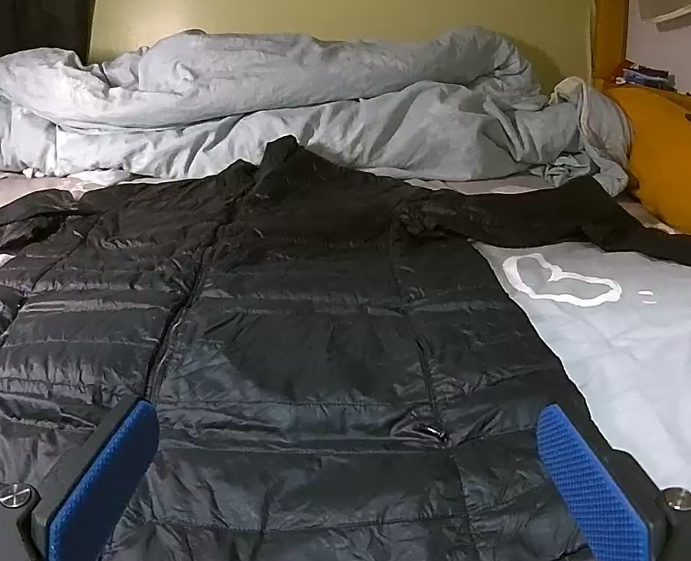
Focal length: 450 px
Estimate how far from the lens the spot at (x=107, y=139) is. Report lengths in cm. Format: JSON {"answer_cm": 73.8}
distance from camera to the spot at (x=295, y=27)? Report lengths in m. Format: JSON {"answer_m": 1.019}
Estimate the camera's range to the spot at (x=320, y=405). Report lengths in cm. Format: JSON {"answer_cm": 26.1}
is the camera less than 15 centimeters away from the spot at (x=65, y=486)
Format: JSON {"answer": true}
